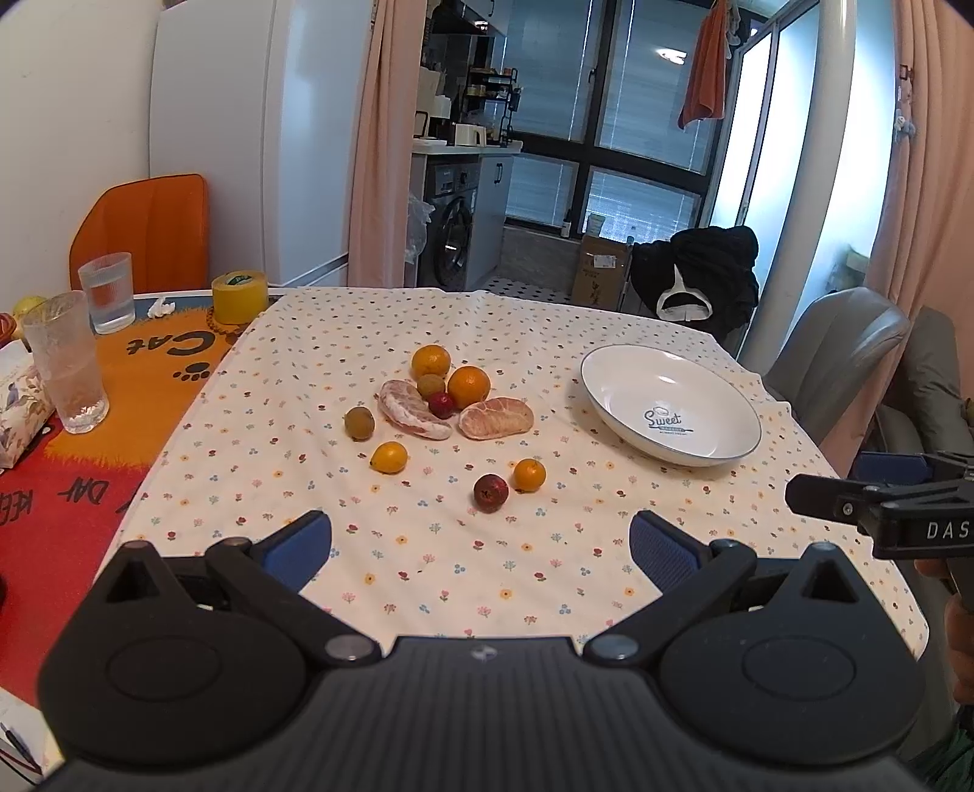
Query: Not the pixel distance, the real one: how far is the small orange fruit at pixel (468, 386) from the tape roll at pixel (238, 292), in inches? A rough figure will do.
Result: 13 inches
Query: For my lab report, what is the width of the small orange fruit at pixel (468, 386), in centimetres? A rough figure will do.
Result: 4 centimetres
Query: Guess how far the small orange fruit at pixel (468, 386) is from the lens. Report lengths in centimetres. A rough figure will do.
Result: 41 centimetres
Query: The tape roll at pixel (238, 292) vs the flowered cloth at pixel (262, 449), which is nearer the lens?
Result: The flowered cloth
